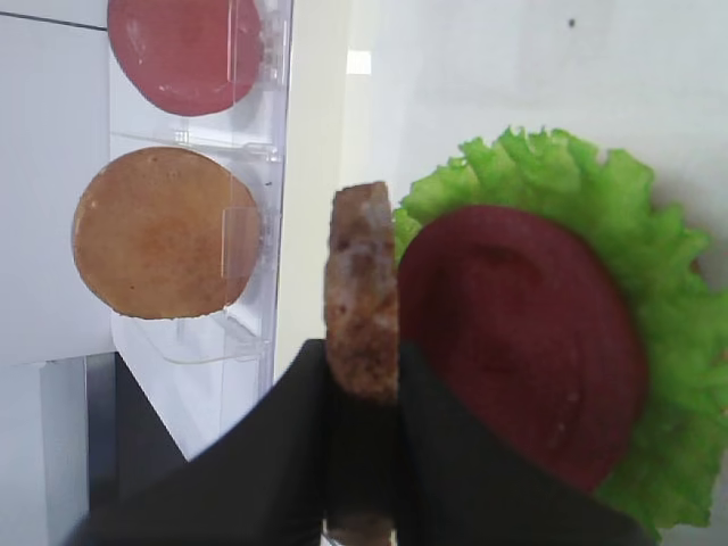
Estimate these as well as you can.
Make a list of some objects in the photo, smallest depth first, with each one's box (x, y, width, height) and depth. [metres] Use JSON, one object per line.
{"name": "brown round patty", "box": [324, 182, 74, 222], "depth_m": 0.102}
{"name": "green lettuce leaf", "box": [395, 130, 333, 406], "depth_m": 0.122}
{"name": "dark red round slice", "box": [398, 206, 249, 285], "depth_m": 0.143}
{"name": "dark red round slice", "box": [108, 0, 155, 116], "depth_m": 0.292}
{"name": "brown round patty", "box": [73, 148, 187, 170], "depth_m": 0.295}
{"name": "clear plastic container", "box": [109, 0, 183, 384], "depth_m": 0.342}

